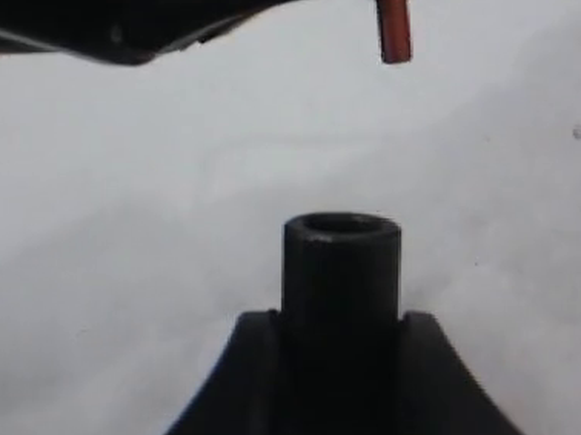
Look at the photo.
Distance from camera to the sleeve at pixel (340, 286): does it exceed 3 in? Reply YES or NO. YES.
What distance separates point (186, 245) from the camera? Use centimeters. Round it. 39 cm.
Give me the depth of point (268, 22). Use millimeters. 488 mm.
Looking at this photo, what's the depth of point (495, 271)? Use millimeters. 295 mm.
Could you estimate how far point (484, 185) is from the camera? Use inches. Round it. 13 in.
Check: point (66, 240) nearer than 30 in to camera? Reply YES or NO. YES.
